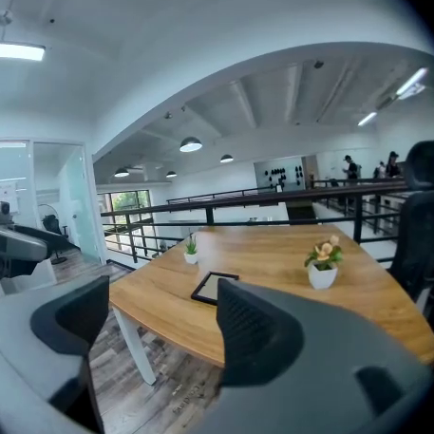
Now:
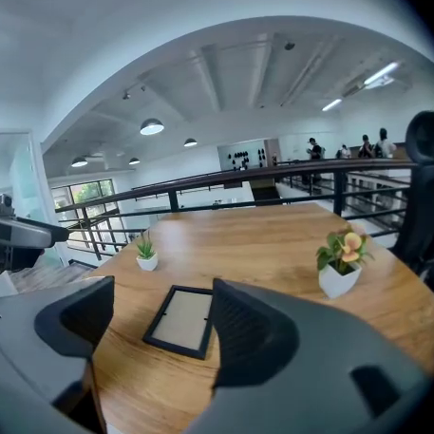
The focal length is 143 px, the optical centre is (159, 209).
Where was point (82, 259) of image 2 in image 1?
[118, 260]
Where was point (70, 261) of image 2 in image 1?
[108, 261]
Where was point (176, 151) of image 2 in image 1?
[212, 166]
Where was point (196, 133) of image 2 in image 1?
[232, 149]
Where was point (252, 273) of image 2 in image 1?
[262, 270]
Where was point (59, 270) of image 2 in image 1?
[96, 267]
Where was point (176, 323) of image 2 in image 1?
[210, 290]
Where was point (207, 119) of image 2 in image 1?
[244, 135]
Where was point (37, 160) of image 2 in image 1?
[88, 168]
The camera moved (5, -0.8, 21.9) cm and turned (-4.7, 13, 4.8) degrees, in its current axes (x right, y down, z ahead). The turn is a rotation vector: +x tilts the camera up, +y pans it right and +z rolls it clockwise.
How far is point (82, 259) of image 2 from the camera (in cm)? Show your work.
Match in image 1: (118, 260)
Lens distortion: too large to triangulate
Estimated depth: about 214.8 cm
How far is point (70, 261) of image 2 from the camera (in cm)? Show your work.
Match in image 1: (108, 261)
Lens distortion: too large to triangulate
Estimated depth: about 221.1 cm
